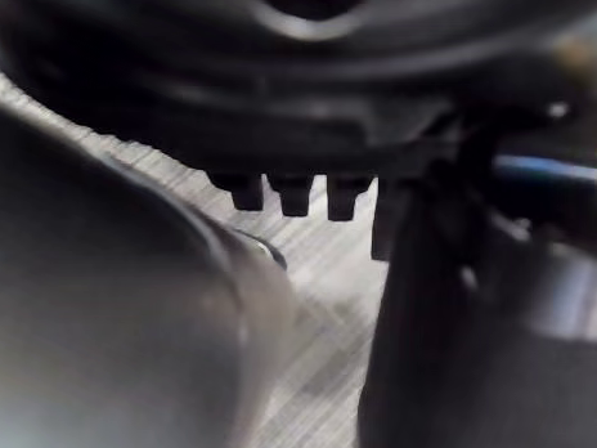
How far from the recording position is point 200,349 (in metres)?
0.08

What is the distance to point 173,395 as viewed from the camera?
72 millimetres

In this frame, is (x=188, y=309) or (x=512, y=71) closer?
(x=512, y=71)

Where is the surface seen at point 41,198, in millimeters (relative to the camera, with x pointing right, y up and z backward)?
(-41, 4, -65)

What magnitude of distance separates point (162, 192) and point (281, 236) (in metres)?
0.47

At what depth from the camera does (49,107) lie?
6.3 centimetres

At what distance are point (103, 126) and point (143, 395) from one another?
0.04 meters

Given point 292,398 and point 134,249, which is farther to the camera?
point 292,398

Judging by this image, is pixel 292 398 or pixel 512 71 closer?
pixel 512 71

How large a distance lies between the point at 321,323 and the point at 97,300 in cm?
54.6

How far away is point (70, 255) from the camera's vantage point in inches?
2.51

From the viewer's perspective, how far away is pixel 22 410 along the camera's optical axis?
51 millimetres

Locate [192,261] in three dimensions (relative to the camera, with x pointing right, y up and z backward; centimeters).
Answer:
(-2.4, -0.9, -9.0)

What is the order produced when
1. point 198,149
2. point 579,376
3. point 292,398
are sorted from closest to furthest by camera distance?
point 579,376 → point 198,149 → point 292,398

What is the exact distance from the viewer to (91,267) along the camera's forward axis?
0.07 meters

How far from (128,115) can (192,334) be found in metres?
0.04

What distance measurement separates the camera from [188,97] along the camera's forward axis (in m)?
0.05

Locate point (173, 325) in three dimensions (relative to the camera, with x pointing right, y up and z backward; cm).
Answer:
(-2.5, -2.0, -7.7)

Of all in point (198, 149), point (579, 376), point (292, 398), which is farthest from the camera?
point (292, 398)

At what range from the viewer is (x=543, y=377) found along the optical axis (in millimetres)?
41

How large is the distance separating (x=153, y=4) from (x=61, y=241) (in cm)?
3.9

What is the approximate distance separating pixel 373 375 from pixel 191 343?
0.04m

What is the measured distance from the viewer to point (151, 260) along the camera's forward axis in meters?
0.08
